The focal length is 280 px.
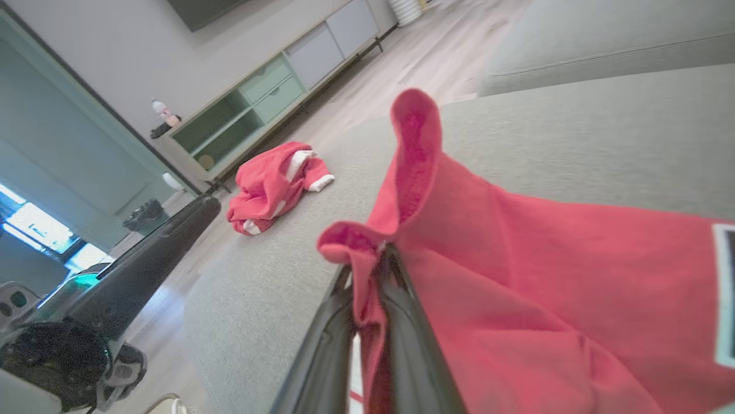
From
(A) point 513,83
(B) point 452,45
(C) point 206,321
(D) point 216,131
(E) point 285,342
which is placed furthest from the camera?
(D) point 216,131

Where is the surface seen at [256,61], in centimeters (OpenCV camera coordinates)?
(-89.4, -135.0, 223.6)

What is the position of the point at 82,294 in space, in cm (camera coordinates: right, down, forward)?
(-16.9, 3.8, 16.1)

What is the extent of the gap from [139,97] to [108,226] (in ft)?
3.686

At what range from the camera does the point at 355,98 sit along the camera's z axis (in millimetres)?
2050

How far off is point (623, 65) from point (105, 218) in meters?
3.099

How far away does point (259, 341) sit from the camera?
0.893ft

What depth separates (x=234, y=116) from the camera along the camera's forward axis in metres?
1.995

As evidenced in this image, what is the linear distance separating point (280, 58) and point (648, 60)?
2.207m

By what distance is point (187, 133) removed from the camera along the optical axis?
1.935m

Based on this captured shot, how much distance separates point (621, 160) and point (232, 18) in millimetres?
2704

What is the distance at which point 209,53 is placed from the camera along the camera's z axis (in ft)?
6.588

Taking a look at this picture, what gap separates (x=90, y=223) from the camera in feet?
6.985

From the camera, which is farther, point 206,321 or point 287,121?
point 287,121

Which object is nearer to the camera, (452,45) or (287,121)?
(452,45)

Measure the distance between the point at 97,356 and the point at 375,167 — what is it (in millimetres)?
310

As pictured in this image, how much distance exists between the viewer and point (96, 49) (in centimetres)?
160.8

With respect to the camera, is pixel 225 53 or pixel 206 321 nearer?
pixel 206 321

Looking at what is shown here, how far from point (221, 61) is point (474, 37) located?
1.781 metres

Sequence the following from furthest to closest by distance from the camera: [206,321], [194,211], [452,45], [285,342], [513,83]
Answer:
[452,45] > [513,83] > [206,321] > [285,342] > [194,211]

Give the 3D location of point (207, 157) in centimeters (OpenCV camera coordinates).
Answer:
(-115.1, -52.4, 201.3)

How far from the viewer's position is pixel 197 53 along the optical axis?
196.0cm

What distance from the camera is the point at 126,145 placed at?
2.172 metres
